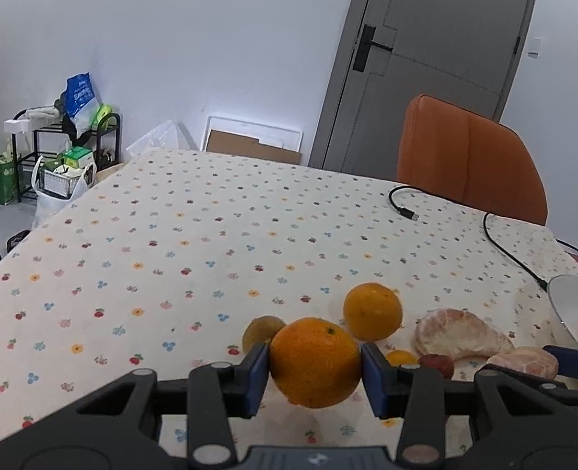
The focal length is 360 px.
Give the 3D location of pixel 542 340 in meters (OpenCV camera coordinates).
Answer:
(0.229, 0.092, 0.253)

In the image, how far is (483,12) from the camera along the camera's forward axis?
1.307 m

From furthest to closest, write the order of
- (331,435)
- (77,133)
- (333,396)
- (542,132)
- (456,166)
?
(77,133)
(542,132)
(456,166)
(331,435)
(333,396)

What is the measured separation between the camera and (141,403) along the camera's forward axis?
7.6 centimetres

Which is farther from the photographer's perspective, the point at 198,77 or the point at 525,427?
the point at 198,77

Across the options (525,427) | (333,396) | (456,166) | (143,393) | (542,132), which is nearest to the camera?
(525,427)

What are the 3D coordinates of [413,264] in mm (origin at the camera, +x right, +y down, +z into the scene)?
(120, 27, 329)

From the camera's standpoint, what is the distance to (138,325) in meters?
0.199

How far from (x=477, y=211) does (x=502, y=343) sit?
1.189 feet

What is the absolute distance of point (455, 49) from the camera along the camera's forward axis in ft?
4.655

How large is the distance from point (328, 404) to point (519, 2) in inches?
80.06

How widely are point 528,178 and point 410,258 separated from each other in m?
0.589

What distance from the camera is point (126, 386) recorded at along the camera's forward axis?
0.085 metres

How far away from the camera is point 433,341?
0.720 ft

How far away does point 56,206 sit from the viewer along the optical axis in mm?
1355

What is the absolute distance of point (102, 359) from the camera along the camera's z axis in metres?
0.169

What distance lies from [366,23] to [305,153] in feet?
2.314

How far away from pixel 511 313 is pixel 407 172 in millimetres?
337

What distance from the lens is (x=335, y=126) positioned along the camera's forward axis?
1.642 meters

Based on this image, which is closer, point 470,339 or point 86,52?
point 470,339

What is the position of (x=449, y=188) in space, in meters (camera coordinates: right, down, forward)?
(0.320, -0.098, 0.663)

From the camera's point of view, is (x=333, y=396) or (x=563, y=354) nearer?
(x=333, y=396)

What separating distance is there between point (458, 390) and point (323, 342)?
0.192 feet
